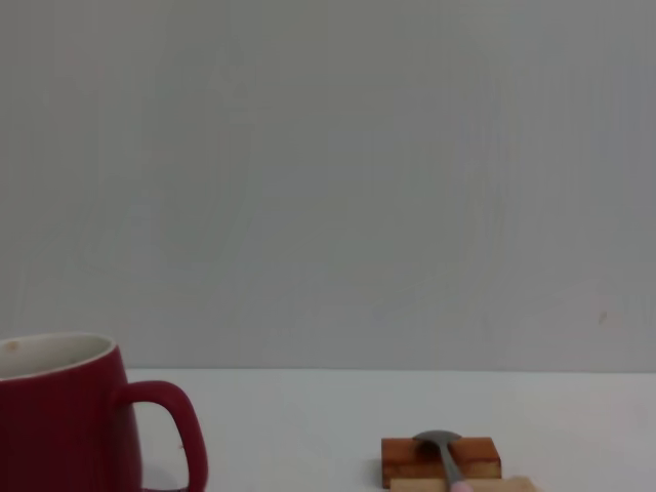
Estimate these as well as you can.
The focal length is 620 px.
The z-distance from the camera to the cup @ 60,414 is 25.6 centimeters.
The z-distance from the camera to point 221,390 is 49.3 centimeters.
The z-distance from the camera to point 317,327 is 53.0 centimeters.
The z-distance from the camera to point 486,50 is 46.9 centimeters.
